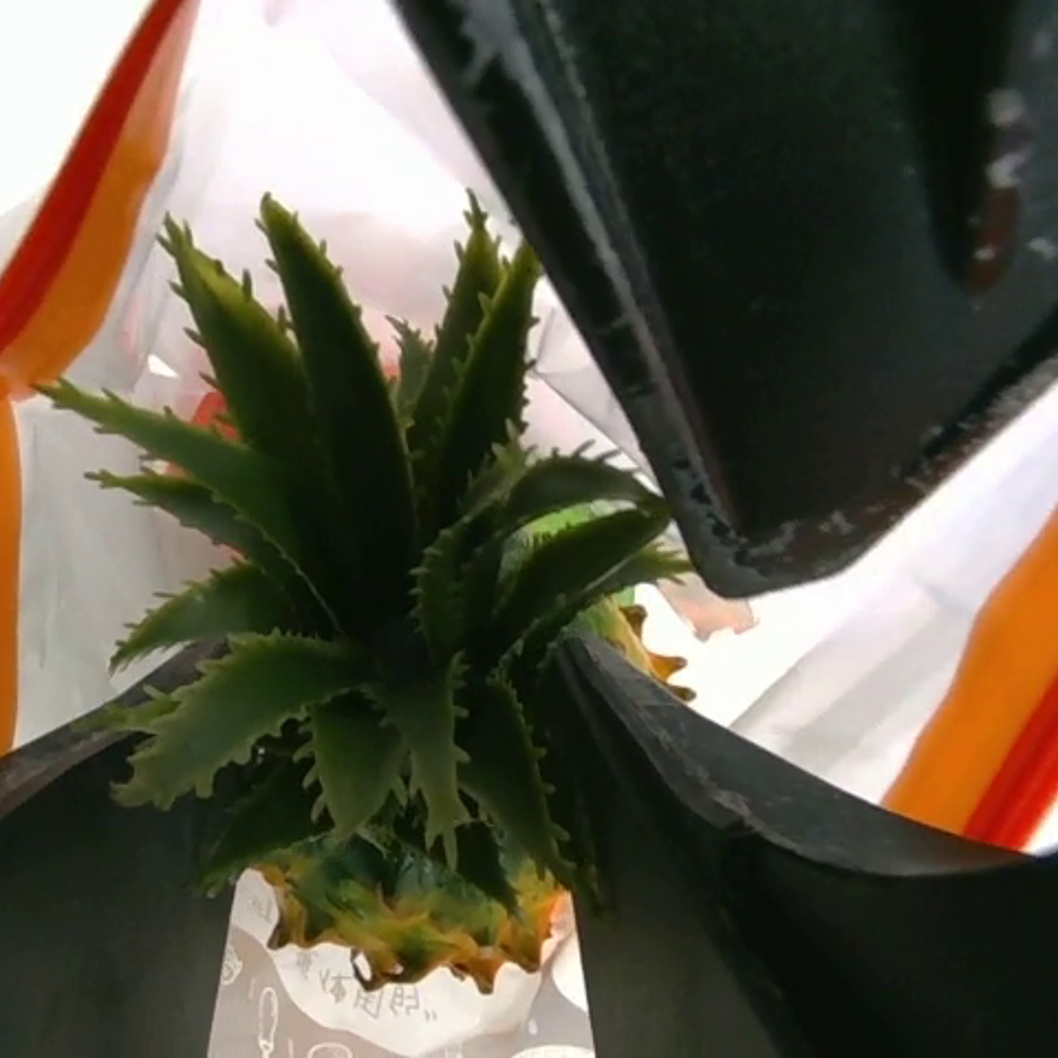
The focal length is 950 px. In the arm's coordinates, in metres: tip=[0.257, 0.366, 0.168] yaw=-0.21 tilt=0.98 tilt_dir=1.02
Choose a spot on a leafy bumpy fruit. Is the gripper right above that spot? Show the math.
Leafy bumpy fruit: at (373, 576)
Going straight down, the gripper lands at: (404, 641)
Gap right in the image ~ -0.015 m
Gap up in the image ~ 0.011 m
Image right, in the arm's axes = (cos(yaw), sin(yaw)) = (cos(-0.21), sin(-0.21)) = (0.978, -0.208)
Image up, in the arm's axes = (-sin(yaw), cos(yaw)) = (0.208, 0.978)
Move = gap right * image right + gap up * image up = -0.015 * (0.978, -0.208) + 0.011 * (0.208, 0.978) = (-0.012, 0.014) m
Goal = tip + move = (0.257, 0.366) + (-0.012, 0.014) = (0.245, 0.380) m
Distance to move = sqrt((-0.012)**2 + 0.014**2) = 0.018 m
Lined up (within 0.02 m)? 0.018 < 0.02, so yes
